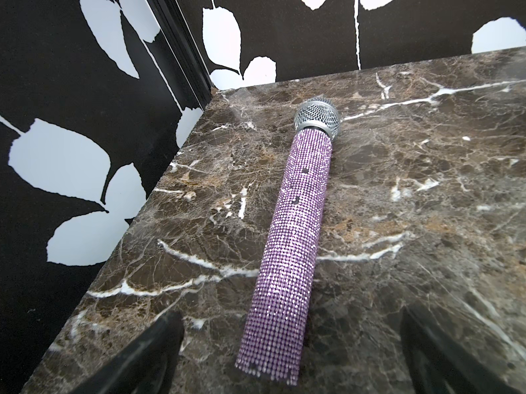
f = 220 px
how far should the hand go to the side and up or down to be in front of the glittery purple microphone located at (x=270, y=354)
In cm, please. Leave out the unit. Use signs: + is right and up.
(-0.9, -3.5)
how far ahead of the gripper tips is the glittery purple microphone located at (x=270, y=354) along its axis
In cm, please. Leave out the unit.
0.6
